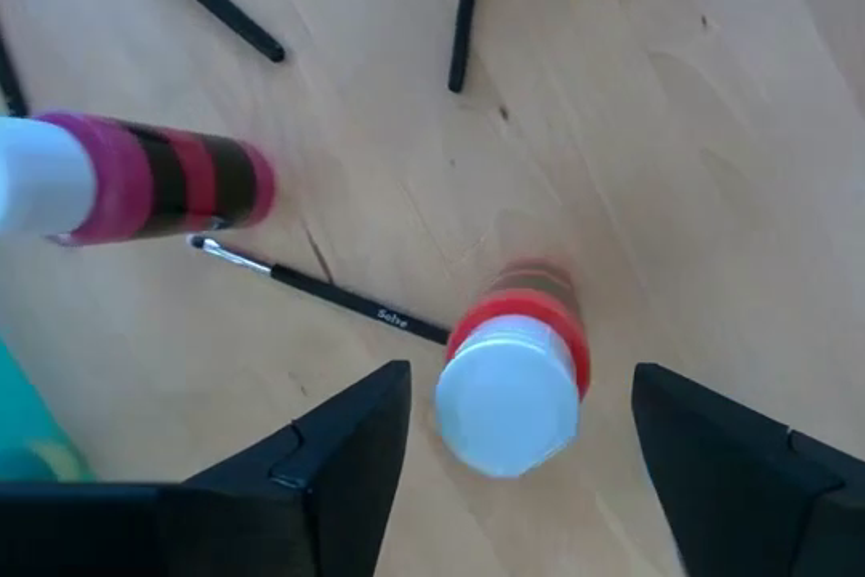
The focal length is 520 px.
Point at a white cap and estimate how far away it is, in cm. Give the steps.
Pixel: (24, 170)
Opposite edges: (25, 119), (25, 233)
Size in the image = 233 - 119 = 114 px
Real size: about 2.5 cm
Distance from the camera = focal length * real size / size in the image = 520 * 2.5 / 114 = 11.4 cm
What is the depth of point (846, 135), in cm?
16.5
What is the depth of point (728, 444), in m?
0.072
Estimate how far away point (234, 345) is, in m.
0.213
